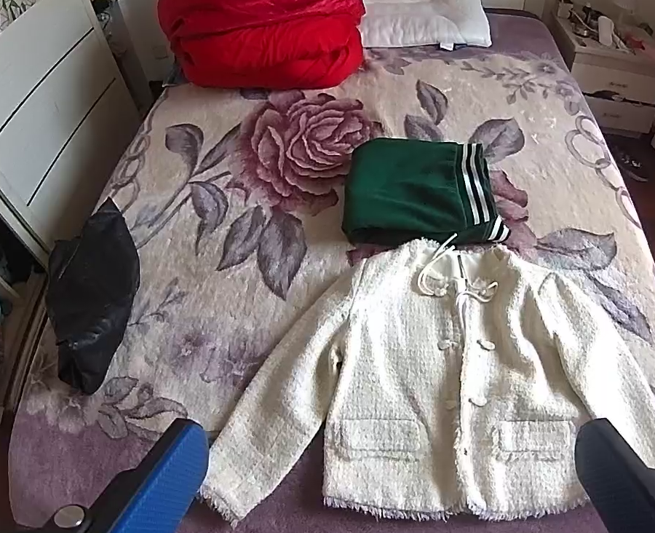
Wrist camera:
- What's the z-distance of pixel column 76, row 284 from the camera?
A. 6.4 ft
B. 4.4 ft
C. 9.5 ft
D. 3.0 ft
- D
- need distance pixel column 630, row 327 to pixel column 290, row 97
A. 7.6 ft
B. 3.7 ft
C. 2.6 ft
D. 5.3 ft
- B
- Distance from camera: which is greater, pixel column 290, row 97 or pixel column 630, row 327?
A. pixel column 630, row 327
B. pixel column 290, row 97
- B
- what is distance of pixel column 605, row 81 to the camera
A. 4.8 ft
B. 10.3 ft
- A
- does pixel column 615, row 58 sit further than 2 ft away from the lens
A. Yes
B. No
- A
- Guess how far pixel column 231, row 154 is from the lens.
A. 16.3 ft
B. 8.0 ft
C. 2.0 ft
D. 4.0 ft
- D
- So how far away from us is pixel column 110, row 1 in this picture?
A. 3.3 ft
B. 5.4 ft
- B
